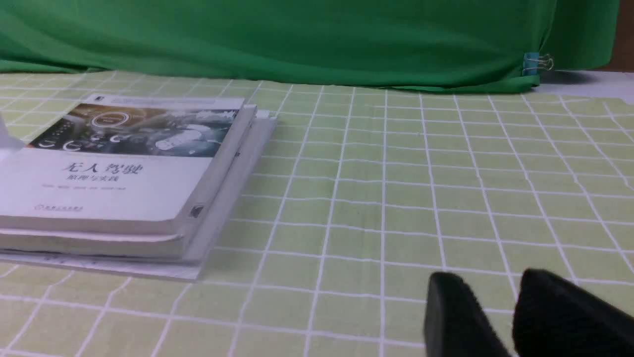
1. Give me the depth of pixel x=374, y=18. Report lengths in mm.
Roughly 599 millimeters.
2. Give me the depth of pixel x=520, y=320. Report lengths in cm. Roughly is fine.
Close to 12 centimeters.
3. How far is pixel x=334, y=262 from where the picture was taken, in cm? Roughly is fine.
Roughly 34 centimeters.
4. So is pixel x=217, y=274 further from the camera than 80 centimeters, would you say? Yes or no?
No
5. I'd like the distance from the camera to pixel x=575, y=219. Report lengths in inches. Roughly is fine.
I'd say 16 inches.
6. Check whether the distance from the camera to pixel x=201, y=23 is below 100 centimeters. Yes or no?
Yes
